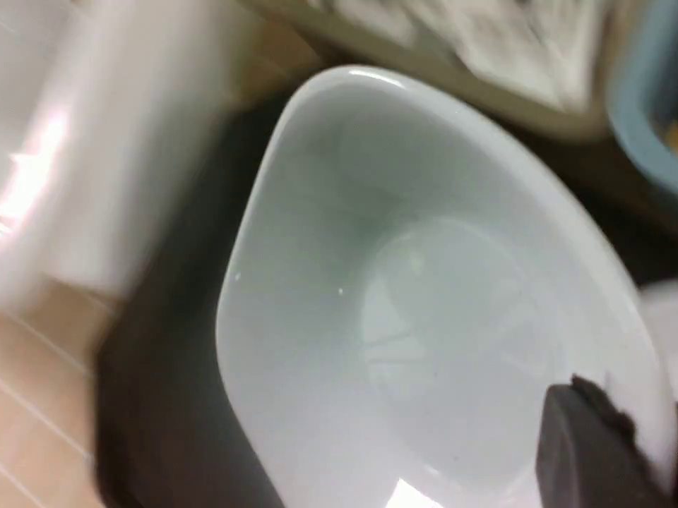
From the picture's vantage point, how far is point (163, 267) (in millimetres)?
403

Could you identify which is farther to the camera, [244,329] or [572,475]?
[244,329]

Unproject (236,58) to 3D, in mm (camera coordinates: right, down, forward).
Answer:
(-66, -127, 422)

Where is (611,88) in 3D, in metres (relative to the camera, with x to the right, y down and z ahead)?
(0.117, -0.071, 0.273)

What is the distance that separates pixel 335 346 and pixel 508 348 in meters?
0.05

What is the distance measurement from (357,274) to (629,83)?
16.9 centimetres

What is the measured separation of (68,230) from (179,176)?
73 mm

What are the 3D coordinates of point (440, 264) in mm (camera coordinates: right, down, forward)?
(25, 3, 155)

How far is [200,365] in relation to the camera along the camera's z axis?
15.16 inches

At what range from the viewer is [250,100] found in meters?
0.42

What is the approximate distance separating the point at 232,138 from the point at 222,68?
0.04 metres

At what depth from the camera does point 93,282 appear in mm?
382

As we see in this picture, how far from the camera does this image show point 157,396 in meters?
0.39

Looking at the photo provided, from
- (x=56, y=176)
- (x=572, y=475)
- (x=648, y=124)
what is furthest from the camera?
(x=56, y=176)

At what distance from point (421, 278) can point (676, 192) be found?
0.16 m

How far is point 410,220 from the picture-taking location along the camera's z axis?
0.16 meters

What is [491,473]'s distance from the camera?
0.499ft

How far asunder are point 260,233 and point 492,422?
7.5cm

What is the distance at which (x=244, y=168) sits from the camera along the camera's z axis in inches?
16.03

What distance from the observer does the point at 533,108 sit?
283 mm

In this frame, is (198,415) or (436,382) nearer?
(436,382)

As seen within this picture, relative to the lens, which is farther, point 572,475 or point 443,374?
point 443,374

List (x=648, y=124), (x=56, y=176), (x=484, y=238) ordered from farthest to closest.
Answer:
1. (x=56, y=176)
2. (x=648, y=124)
3. (x=484, y=238)
